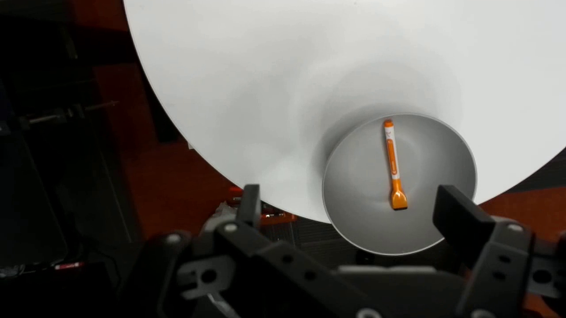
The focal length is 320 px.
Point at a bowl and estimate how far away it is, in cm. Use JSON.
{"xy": [358, 172], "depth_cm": 41.1}
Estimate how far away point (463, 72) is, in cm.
38.9
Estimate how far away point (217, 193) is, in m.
1.270
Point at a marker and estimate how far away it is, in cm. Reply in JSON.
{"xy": [392, 159], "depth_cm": 38.2}
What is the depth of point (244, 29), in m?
0.373
